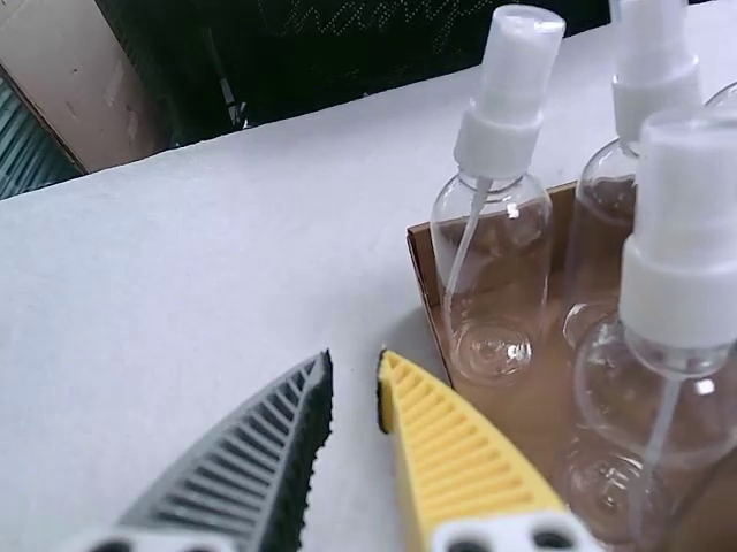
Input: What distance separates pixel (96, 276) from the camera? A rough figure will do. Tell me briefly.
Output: The range from the camera to pixel (96, 276) is 0.33 m.
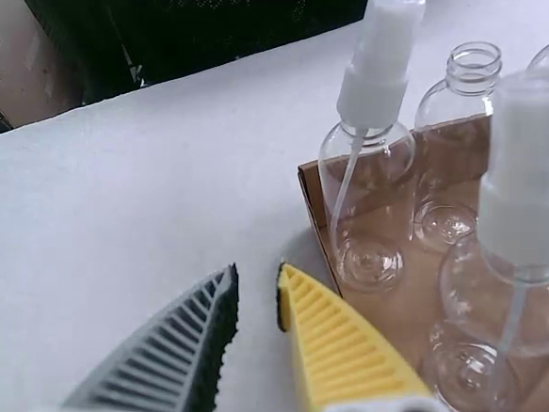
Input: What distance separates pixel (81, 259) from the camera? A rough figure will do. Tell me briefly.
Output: The range from the camera to pixel (81, 259) is 0.28 m.
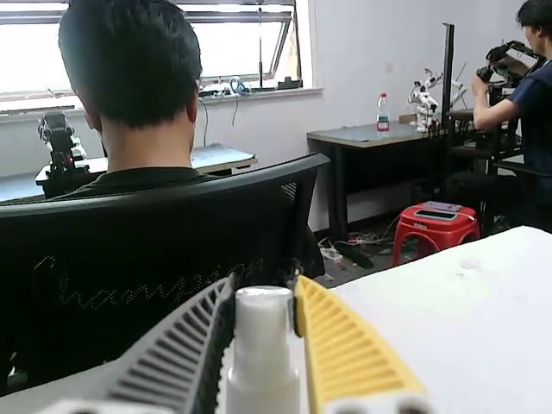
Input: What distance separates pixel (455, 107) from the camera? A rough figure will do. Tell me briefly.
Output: The range from the camera to pixel (455, 107) is 1.96 m.
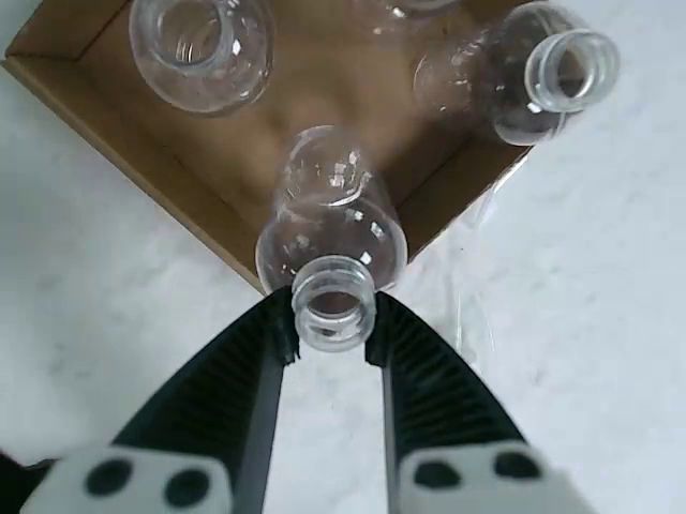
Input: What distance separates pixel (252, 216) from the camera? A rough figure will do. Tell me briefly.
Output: The range from the camera to pixel (252, 216) is 0.25 m.
